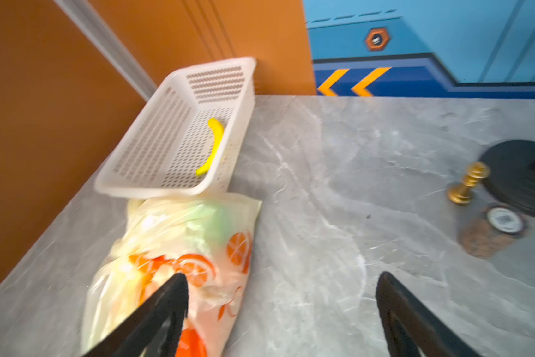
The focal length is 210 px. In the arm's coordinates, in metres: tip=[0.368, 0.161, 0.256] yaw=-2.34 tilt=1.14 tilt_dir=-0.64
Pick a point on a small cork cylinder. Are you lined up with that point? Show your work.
Small cork cylinder: at (500, 225)
Where the gripper would land if lowered vertically: (332, 320)
Error right in the image ≈ 0.197 m
Error up in the image ≈ 0.074 m
Image right, in the arm's axes = (cos(yaw), sin(yaw)) = (cos(-2.34), sin(-2.34)) = (-0.696, -0.718)
Image up, in the arm's axes = (-sin(yaw), cos(yaw)) = (0.718, -0.696)
Move = error right × image right + error up × image up = 0.197 × (-0.696, -0.718) + 0.074 × (0.718, -0.696) = (-0.084, -0.193) m
New position = tip + move = (0.368, 0.161) + (-0.084, -0.193) = (0.284, -0.032) m
Distance to move = √((-0.084)² + (-0.193)²) = 0.210 m
Lined up (within 0.02 m)? 0.210 ≥ 0.02, so no
